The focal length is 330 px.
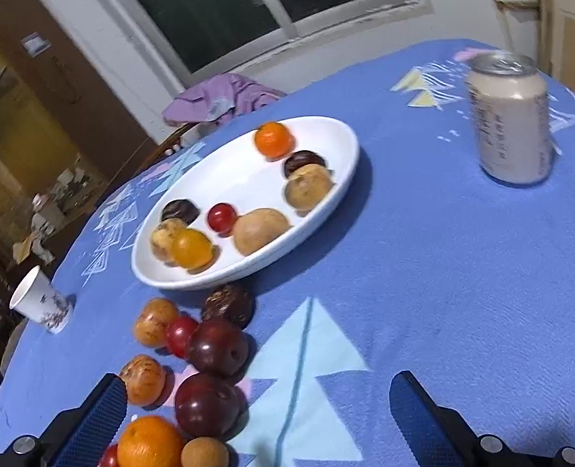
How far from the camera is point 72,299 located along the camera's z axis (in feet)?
1.400

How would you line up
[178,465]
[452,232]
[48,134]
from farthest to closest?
[48,134] → [452,232] → [178,465]

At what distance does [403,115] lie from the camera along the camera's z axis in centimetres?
34.9

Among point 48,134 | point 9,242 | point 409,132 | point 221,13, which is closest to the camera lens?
point 409,132

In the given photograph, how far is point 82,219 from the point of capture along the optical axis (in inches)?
43.98

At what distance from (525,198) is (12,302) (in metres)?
0.604

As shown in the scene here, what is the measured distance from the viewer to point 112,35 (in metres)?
1.125

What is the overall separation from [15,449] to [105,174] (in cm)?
134.1

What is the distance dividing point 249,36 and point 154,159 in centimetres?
70.9

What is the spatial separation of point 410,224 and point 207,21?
1.468 m

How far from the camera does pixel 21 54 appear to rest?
0.822m

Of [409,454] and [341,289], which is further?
[341,289]

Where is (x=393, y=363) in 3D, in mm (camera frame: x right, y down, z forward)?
(60, 69, 164)

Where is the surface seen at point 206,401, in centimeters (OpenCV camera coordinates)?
(-4.4, 9.2, 16.1)

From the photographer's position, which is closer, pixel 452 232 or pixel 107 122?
pixel 452 232

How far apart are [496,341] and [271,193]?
25.5cm

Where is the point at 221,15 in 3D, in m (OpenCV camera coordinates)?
(-0.264, -0.993, 1.224)

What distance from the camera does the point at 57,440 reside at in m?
0.056

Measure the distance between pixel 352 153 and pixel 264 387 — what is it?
19.7cm

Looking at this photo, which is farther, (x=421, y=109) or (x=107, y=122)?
(x=107, y=122)

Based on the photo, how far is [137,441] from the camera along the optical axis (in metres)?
0.148

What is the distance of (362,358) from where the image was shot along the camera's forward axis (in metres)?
0.174

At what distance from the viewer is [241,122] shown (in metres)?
0.558
